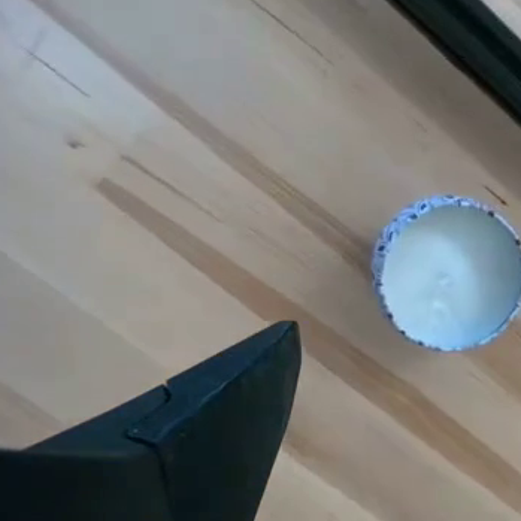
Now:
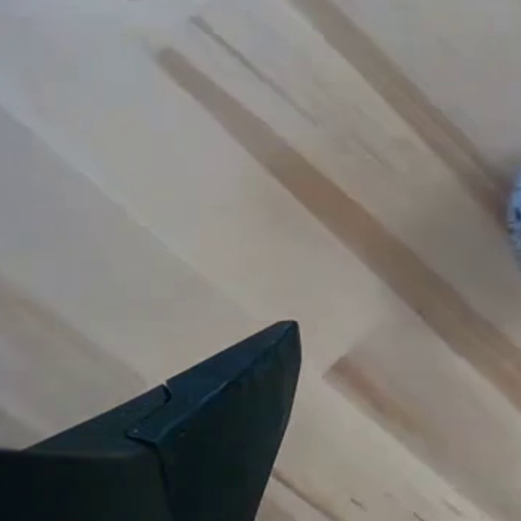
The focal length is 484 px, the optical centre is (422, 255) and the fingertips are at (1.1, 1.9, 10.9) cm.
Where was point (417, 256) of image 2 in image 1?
[312, 316]
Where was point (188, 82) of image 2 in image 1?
[121, 202]
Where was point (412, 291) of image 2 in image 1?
[311, 344]
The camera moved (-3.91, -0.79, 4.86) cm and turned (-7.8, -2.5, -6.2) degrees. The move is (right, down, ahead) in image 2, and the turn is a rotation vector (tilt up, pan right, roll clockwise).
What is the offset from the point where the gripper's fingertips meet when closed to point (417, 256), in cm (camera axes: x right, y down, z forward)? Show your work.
Same point in image 1: (312, 316)
Lens distortion: small
Without the rotation = (312, 316) rotated by (7.8, 2.5, 6.2) degrees = (332, 239)
Shift in x = 332 - 417 = -85 px
Pixels from centre = 332 - 422 = -90 px
Depth = (focal length × move right - pixels from centre × move ahead) / shift = (484 × (-3.91) - (-90) × 4.86) / (-85) = (-1892.44 - (-437.4)) / (-85) = -1455.04 / (-85) = 17.1 cm
Right of the camera = (x - centre x) × depth / focal length = (417 - 422) × 17.1 / 484 = -0.2 cm
Down from the camera = (y - centre y) × depth / focal length = (256 - 255) × 17.1 / 484 = 0.0 cm
Offset = (right, down, depth) - fingertips = (-0.2, 0.0, 17.1) - (1.1, 1.9, 10.9) = (-1.3, -1.9, 6.2) cm
Between the fingers? no
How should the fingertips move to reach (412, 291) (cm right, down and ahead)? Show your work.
Same point in image 1: (311, 344)
Lens distortion: small
Without the rotation = (311, 344) rotated by (7.8, 2.5, 6.2) degrees = (329, 266)
Shift in x = 329 - 412 = -83 px
Pixels from centre = 329 - 422 = -93 px
Depth = (focal length × move right - pixels from centre × move ahead) / shift = (484 × (-3.91) - (-93) × 4.86) / (-83) = (-1892.44 - (-451.98)) / (-83) = -1440.46 / (-83) = 17.4 cm
Right of the camera = (x - centre x) × depth / focal length = (412 - 422) × 17.4 / 484 = -0.4 cm
Down from the camera = (y - centre y) × depth / focal length = (291 - 255) × 17.4 / 484 = 1.3 cm
Offset = (right, down, depth) - fingertips = (-0.4, 1.3, 17.4) - (1.1, 1.9, 10.9) = (-1.5, -0.6, 6.5) cm
Between the fingers? no
